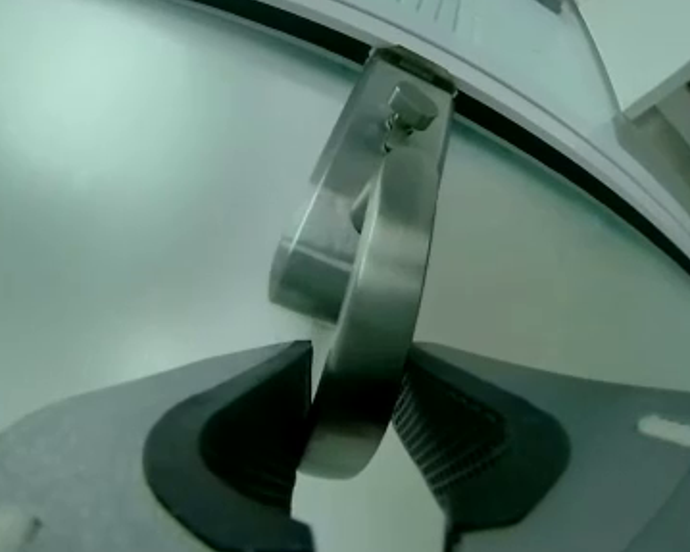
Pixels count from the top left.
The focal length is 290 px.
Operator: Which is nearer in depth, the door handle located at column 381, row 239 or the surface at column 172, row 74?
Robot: the door handle located at column 381, row 239
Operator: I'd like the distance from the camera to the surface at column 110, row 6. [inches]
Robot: 5.2 in
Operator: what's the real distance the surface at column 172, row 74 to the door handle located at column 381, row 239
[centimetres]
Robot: 18.1 cm
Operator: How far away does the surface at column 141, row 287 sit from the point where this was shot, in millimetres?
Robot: 130 mm
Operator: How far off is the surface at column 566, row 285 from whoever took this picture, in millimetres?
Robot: 207 mm
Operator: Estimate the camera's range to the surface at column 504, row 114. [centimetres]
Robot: 18.5 cm
